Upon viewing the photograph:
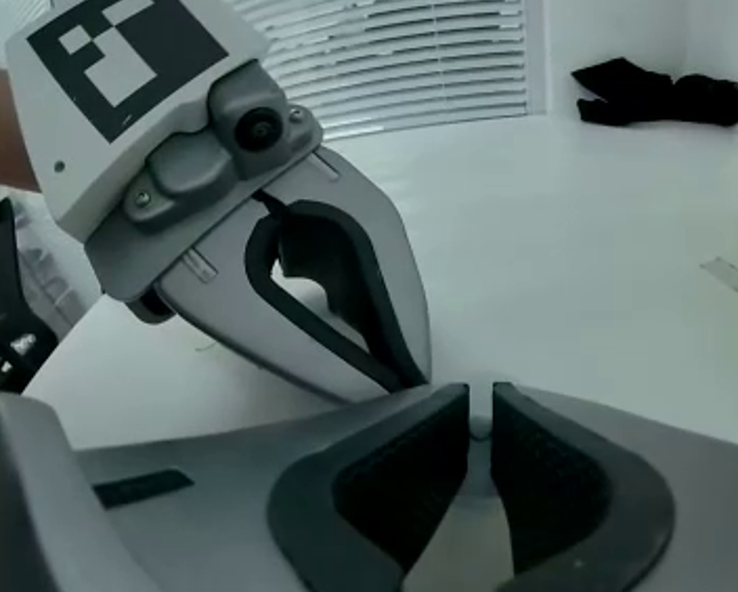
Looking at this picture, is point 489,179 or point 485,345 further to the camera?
point 489,179

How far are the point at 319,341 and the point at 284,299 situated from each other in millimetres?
20

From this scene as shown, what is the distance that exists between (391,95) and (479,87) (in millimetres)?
158

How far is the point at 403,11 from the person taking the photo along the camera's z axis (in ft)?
1.293

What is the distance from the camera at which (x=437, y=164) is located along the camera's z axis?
1.135 ft

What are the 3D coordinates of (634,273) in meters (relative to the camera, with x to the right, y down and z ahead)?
(0.149, -0.007, 0.140)

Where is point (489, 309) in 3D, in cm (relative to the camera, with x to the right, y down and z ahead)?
(6.4, 0.9, 16.5)

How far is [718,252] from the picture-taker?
119 millimetres

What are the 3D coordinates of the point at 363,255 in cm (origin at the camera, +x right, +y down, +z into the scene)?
(-0.2, -1.6, 13.1)

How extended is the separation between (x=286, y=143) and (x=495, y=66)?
0.485 metres

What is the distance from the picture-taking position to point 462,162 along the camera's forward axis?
1.095 ft

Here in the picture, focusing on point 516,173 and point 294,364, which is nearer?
point 294,364

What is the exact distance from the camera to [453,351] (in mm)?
155

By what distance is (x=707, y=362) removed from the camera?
0.090 meters

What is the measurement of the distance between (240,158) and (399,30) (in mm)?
492

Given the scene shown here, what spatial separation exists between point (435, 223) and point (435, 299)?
0.289ft

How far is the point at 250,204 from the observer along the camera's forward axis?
125mm

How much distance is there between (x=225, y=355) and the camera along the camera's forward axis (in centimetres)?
20.9

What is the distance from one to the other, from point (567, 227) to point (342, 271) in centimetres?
16.0

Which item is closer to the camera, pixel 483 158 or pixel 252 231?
pixel 252 231

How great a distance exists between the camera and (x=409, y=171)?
353 millimetres
